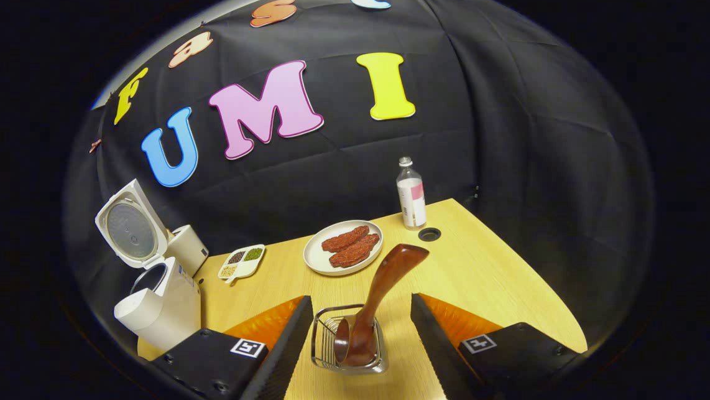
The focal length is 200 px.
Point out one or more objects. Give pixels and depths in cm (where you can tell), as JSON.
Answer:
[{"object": "wooden spoon", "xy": [370, 303]}, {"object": "counter", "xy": [502, 293], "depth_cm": 21.5}, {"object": "wire chopstick holder", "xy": [349, 346]}]

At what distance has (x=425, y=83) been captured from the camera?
1.812 feet

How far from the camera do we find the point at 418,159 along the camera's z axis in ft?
2.126

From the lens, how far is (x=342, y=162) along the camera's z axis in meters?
0.627

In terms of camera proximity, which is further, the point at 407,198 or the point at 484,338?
the point at 407,198

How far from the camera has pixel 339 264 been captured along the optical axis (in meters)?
0.395

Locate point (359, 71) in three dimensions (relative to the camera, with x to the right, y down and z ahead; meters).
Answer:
(0.010, -0.472, 0.519)

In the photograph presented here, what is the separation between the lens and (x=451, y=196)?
71.7cm

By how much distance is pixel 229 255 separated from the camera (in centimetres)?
57.0

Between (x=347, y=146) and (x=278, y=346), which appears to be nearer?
(x=278, y=346)

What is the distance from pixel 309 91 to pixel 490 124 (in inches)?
25.08

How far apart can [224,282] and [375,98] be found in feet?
2.549

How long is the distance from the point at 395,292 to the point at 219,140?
72.1cm

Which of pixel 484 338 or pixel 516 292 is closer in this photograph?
pixel 484 338

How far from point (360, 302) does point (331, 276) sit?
0.342ft

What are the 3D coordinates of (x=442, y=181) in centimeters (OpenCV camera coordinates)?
(32.3, -8.2, 68.9)

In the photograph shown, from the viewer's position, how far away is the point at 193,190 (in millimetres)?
581

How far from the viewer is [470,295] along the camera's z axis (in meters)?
0.240
